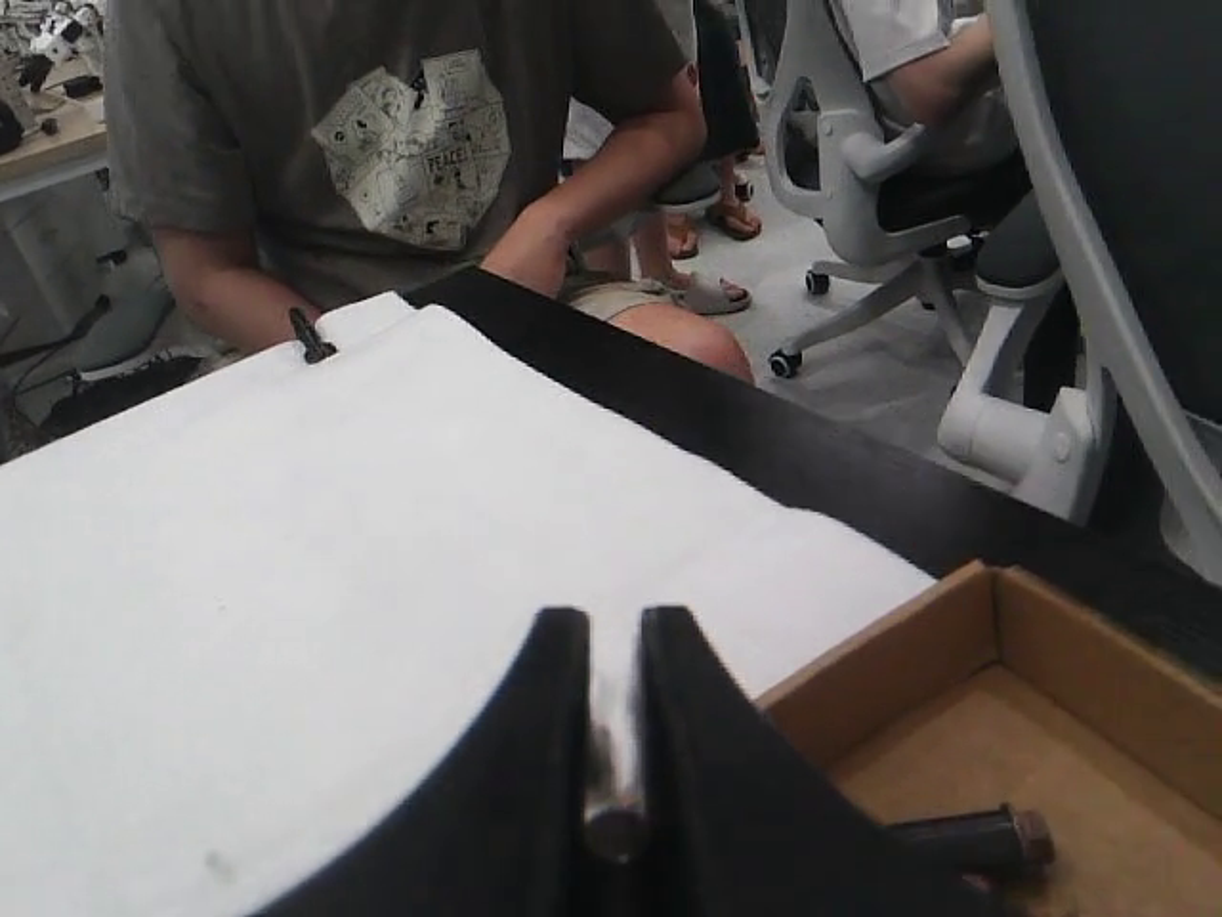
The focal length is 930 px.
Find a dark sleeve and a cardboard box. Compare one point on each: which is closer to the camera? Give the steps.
Dark sleeve: at (625, 48), depth ≈ 98.4 cm
Cardboard box: at (995, 692), depth ≈ 32.4 cm
Depths: 32.4 < 98.4
Closer: cardboard box
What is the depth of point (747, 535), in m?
0.420
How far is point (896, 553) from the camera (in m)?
0.396
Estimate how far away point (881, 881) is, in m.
0.063
